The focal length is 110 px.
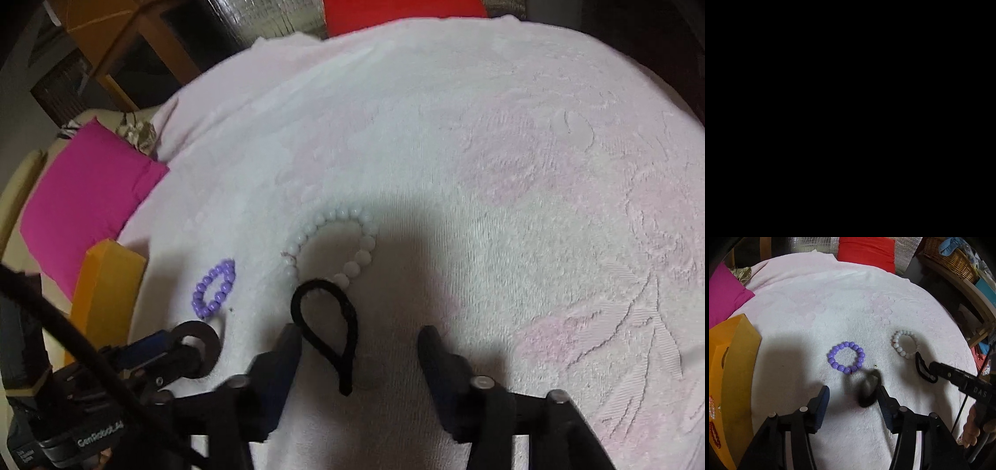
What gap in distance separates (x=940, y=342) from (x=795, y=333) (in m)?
0.34

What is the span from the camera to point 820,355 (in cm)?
15.4

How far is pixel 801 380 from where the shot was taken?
0.431ft

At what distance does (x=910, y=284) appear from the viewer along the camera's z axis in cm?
43.8

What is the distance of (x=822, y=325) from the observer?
179 millimetres

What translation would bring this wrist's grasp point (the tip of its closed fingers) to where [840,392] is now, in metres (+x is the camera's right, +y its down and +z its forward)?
(-0.015, 0.006, 0.005)

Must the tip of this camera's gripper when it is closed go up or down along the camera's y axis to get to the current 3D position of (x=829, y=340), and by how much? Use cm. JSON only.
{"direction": "up", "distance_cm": 6.6}

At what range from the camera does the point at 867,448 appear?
0.11 meters

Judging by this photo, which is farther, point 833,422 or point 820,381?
point 820,381

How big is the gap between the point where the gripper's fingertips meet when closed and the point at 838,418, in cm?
4.0

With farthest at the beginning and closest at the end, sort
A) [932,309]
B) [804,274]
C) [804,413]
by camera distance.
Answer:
[932,309], [804,274], [804,413]

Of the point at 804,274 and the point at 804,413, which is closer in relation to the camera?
the point at 804,413

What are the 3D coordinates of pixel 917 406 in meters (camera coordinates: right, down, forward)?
(0.103, 0.072, 0.140)

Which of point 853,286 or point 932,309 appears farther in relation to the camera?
point 932,309

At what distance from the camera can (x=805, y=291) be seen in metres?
0.22

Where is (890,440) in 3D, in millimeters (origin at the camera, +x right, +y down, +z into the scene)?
(53, 110, 114)

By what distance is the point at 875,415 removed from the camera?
0.419 ft

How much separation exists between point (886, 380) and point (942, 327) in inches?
13.39

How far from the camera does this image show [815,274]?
0.29 metres

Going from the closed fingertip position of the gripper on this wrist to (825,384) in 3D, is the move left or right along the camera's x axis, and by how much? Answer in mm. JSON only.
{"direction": "left", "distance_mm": 34}

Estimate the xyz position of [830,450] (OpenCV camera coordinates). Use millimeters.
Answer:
(-26, 108, 99)

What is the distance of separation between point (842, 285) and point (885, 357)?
23.4 cm

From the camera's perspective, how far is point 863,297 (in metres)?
0.24

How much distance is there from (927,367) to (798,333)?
24.2 centimetres

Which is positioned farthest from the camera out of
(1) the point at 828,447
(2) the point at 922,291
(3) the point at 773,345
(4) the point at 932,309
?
(2) the point at 922,291

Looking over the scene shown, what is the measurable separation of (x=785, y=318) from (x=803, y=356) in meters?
0.10
